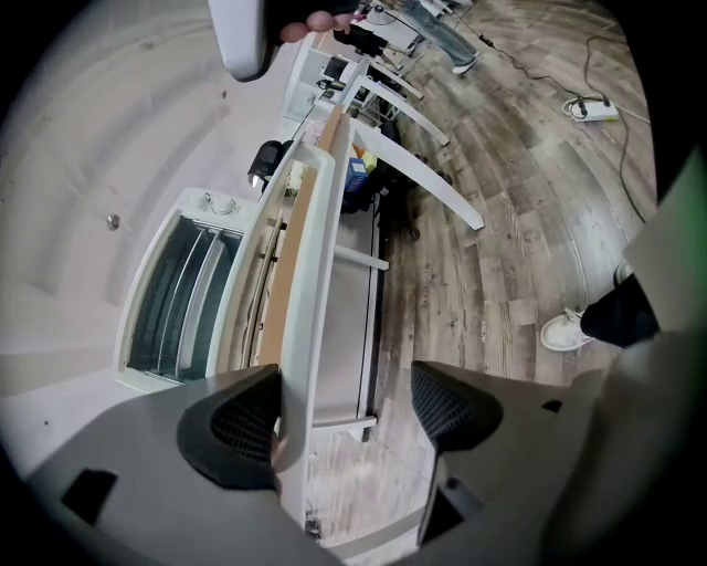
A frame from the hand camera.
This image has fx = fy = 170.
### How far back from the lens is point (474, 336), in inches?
It's roughly 23.9 inches from the lens.

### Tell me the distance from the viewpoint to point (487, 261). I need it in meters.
0.612 meters.

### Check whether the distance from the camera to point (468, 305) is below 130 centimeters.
Yes.

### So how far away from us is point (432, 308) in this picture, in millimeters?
838 millimeters, roughly.

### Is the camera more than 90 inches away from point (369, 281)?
No.

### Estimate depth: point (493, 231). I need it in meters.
Roughly 0.598 meters from the viewpoint.

